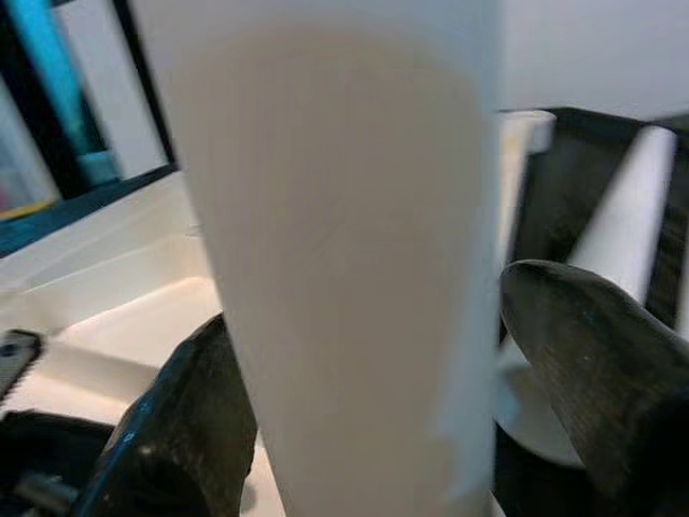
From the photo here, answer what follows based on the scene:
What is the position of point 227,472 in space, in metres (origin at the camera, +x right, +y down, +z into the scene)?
(-0.018, 0.034, 0.068)

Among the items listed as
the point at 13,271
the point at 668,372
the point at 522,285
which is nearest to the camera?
the point at 668,372

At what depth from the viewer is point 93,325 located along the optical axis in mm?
268

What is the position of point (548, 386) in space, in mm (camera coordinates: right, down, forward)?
(35, 23, 74)

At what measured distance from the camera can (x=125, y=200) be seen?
37.3 centimetres

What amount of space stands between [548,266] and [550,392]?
1.01 inches

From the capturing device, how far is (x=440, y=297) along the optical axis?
0.197 feet

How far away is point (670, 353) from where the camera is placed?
6.0 cm

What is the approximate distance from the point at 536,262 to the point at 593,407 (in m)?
0.035

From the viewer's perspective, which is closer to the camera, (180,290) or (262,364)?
(262,364)

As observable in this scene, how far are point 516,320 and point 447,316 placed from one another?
0.025 meters

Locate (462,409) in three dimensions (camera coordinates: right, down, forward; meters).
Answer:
(0.018, 0.024, 0.068)

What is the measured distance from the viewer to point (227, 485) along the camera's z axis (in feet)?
0.221

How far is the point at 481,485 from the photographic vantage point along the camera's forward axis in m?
0.074

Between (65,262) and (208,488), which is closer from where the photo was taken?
(208,488)

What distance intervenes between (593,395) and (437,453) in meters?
0.025

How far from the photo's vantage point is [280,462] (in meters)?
0.074

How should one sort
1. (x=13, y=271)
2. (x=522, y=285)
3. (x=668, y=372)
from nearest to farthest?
1. (x=668, y=372)
2. (x=522, y=285)
3. (x=13, y=271)

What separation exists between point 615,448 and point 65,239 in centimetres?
35.8

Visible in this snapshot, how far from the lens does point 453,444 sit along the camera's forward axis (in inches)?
2.74

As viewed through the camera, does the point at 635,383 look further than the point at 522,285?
No

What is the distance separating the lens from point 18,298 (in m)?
0.265
